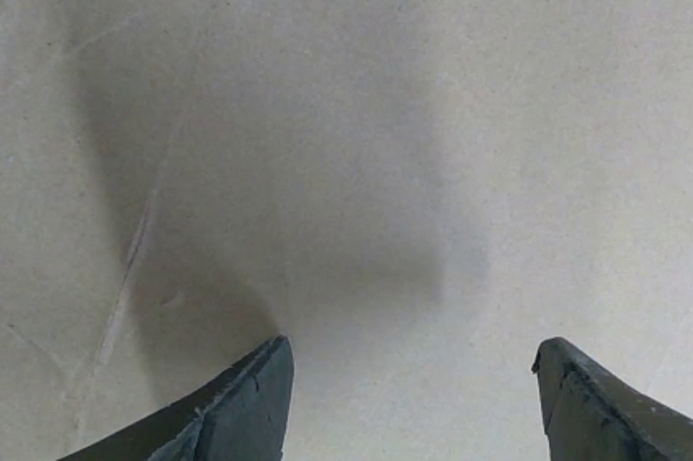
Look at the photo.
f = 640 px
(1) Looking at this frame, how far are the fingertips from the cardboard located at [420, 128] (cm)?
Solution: 5.3
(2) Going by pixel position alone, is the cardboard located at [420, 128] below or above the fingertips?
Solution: above
